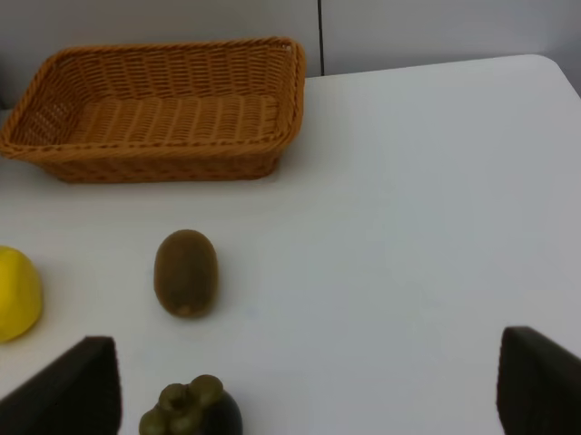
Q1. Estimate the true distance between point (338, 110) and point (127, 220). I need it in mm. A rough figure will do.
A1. Around 264 millimetres.

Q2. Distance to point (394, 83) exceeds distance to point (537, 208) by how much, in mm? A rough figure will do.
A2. Around 158 millimetres.

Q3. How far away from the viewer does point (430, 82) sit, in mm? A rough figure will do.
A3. Around 646 millimetres.

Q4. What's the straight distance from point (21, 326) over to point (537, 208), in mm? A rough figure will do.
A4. Around 443 millimetres.

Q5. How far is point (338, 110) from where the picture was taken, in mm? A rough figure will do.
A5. Around 621 millimetres.

